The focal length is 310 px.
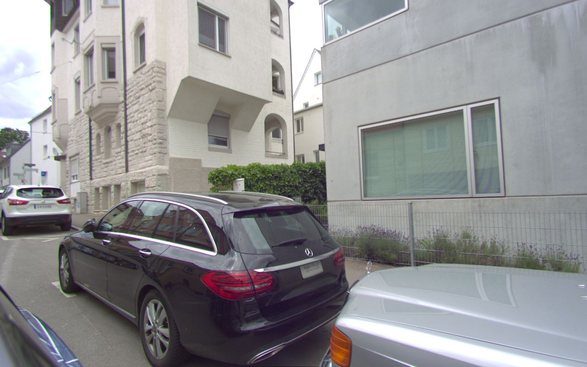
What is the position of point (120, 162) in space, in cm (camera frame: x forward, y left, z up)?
(1343, 743, 84)

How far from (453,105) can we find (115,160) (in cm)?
1366

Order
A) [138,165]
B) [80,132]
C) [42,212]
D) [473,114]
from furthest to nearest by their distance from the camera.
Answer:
[80,132]
[138,165]
[42,212]
[473,114]

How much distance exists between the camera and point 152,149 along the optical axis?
11241 millimetres

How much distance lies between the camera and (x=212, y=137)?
13.2m

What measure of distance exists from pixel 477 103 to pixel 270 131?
43.4 ft

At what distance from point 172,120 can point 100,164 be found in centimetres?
619

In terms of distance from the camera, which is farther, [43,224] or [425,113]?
[43,224]

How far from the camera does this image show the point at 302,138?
25.7m

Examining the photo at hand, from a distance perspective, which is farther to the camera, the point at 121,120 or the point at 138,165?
the point at 121,120

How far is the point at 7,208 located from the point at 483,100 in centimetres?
1288

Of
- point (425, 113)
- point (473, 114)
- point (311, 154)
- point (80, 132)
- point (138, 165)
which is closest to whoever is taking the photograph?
point (473, 114)

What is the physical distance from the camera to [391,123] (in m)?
6.60

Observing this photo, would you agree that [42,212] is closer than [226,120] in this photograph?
Yes

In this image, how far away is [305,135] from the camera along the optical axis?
2536cm

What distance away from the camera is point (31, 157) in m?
35.6

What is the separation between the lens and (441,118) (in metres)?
5.85

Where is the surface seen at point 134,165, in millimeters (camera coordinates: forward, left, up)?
(12390, 6282, 668)

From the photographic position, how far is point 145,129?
11.7 meters

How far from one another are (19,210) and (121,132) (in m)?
5.07

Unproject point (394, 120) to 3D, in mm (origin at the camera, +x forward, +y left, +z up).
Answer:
(6469, -2238, 1285)

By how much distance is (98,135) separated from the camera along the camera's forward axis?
51.0 ft

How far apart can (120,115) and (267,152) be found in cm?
680
